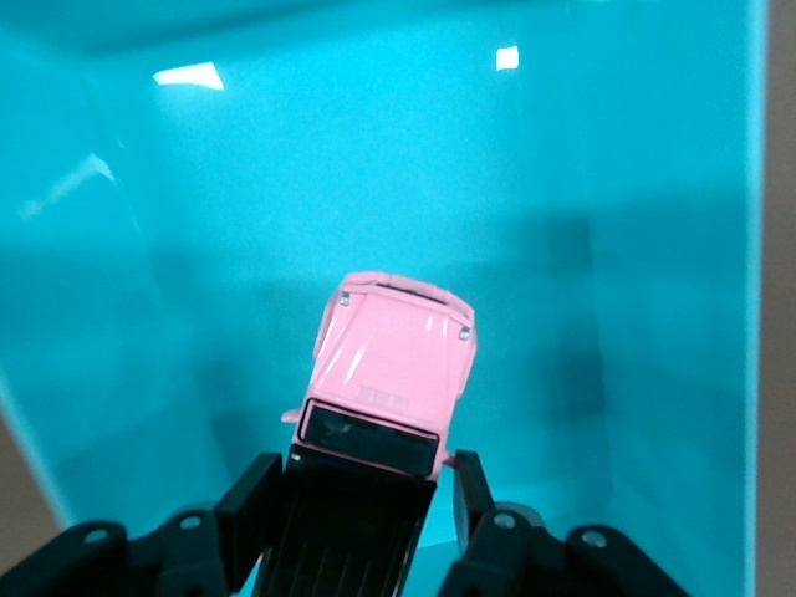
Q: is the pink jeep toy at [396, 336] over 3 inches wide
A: No
